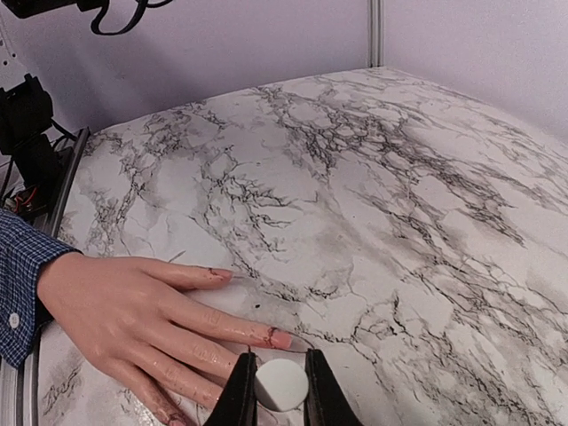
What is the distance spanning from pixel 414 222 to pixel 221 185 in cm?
18.8

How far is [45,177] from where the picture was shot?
1.130 feet

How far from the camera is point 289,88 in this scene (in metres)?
0.561

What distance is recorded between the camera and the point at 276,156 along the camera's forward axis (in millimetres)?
345

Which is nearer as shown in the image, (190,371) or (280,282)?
(190,371)

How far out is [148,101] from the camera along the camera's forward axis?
1.903 feet

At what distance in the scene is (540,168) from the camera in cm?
28.7

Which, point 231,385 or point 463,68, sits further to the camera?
point 463,68

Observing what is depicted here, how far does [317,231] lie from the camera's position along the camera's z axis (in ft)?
0.793

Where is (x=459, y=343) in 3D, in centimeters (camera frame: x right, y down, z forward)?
(11.0, 8.0, 15.1)

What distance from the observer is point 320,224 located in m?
0.247

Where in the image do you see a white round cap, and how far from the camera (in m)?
[281, 382], 0.076 m

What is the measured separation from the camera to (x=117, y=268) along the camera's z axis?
7.16 inches

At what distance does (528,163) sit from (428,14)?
17.67 inches

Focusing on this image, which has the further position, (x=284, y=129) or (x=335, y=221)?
(x=284, y=129)

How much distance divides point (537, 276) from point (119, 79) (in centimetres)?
70.9

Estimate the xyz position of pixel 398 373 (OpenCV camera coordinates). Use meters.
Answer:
(0.068, 0.090, 0.144)

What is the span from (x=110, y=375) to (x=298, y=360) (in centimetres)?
11.1
